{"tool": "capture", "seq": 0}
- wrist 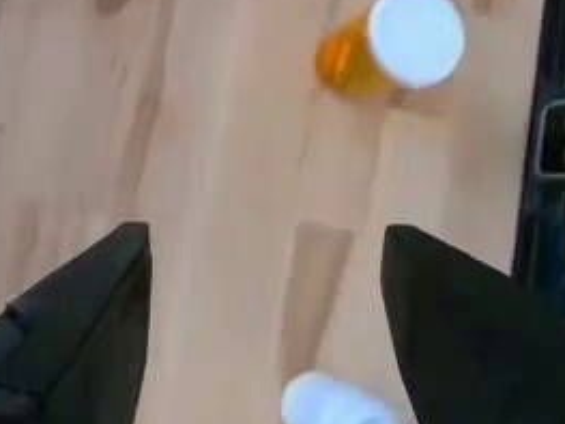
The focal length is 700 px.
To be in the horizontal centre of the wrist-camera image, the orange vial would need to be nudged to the left.
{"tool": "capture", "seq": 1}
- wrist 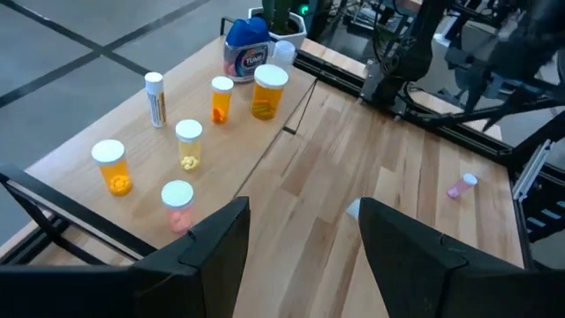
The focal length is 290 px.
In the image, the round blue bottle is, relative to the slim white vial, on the right.
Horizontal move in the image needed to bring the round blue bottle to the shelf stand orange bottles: left.
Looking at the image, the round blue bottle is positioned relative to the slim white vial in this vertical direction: up.
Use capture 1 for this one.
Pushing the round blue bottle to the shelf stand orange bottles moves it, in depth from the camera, closer
